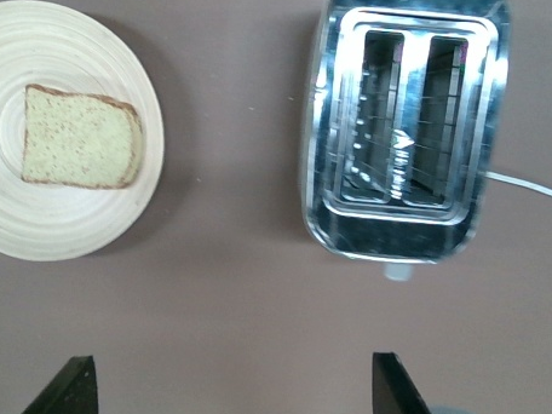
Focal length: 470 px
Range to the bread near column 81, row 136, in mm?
540 mm
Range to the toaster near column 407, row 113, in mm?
388 mm
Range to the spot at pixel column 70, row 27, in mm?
511 mm
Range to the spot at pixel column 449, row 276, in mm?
603 mm
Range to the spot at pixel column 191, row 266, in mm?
606 mm
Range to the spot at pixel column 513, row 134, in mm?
565 mm
